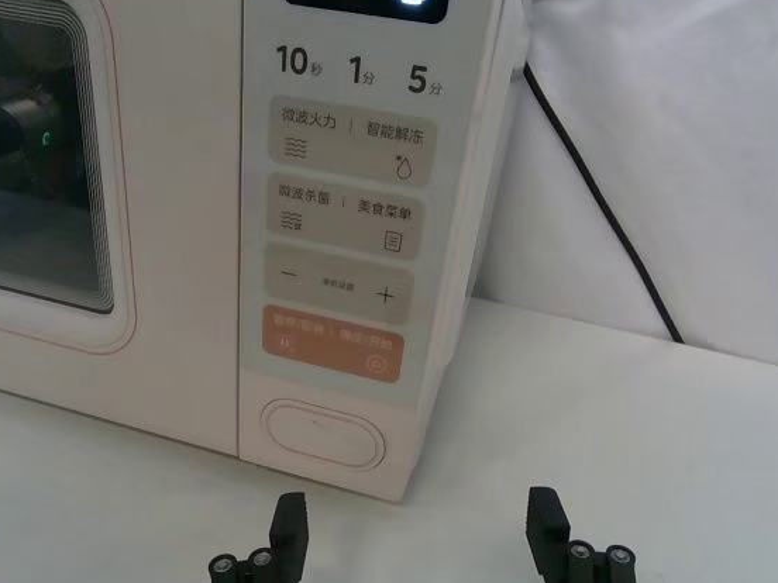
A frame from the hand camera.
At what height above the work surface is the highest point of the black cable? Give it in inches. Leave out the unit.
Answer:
7.6
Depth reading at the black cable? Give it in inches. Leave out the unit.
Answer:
16.9
